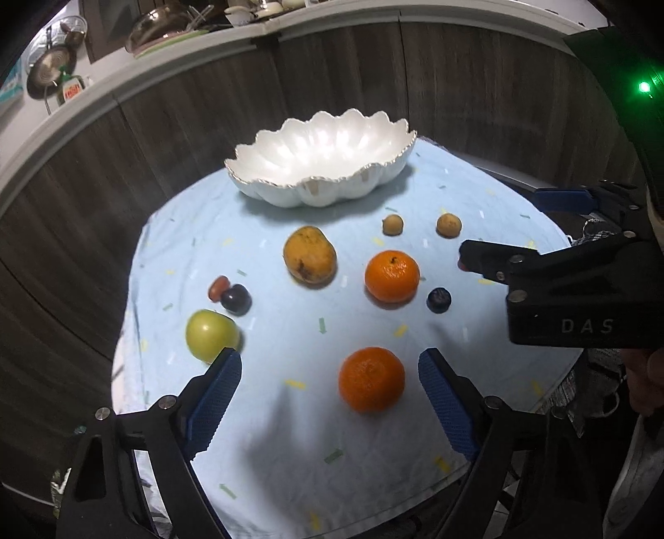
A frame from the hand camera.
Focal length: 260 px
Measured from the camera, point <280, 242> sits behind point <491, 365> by 13.4 centimeters.
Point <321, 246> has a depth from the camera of 23.4 centimeters.
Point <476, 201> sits 28.5 centimeters from the camera.
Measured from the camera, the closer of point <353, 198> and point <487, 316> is point <487, 316>.
